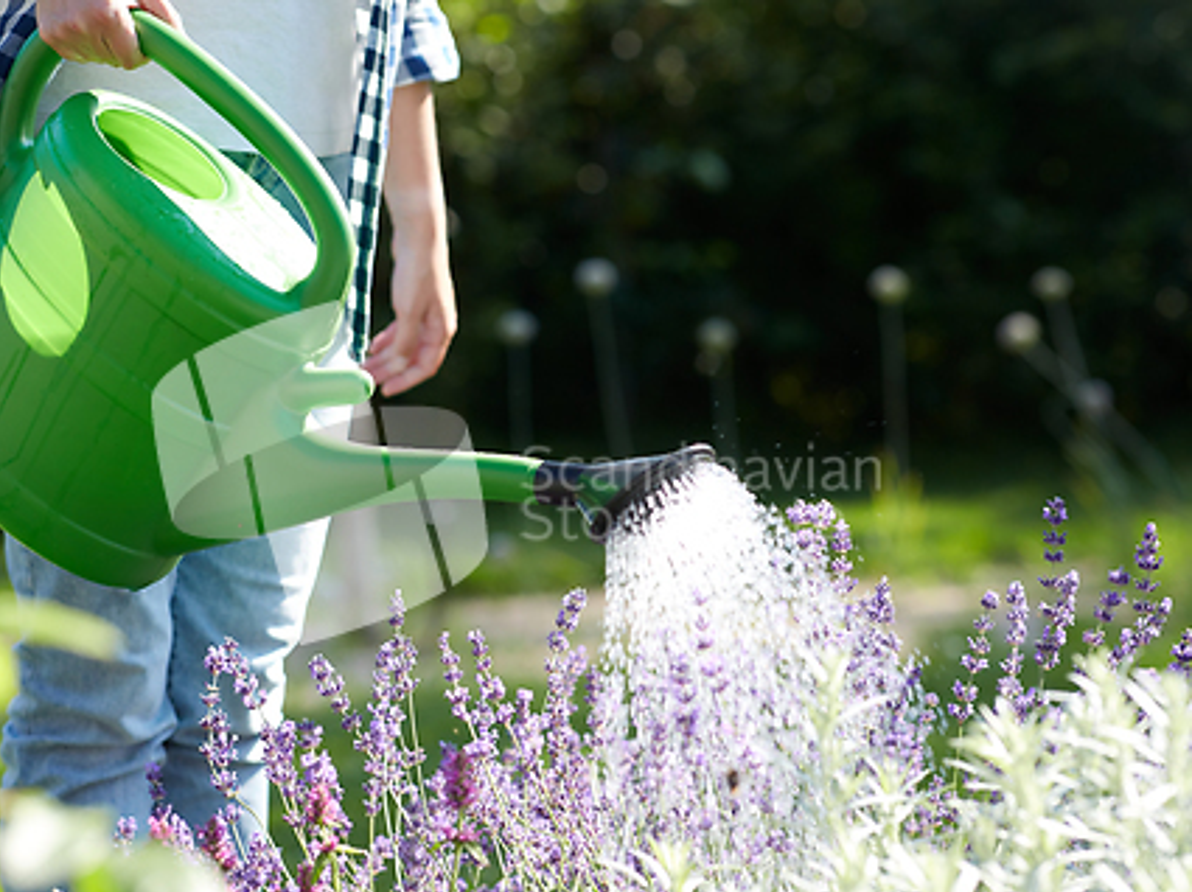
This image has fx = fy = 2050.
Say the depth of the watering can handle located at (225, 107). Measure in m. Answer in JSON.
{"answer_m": 1.573}

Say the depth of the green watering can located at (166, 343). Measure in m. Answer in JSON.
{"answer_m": 1.585}

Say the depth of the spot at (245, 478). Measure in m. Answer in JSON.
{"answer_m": 1.647}

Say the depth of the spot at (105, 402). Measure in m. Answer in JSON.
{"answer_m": 1.607}

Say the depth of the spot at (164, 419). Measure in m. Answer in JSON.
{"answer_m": 1.604}

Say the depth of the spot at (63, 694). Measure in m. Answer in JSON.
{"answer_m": 1.808}

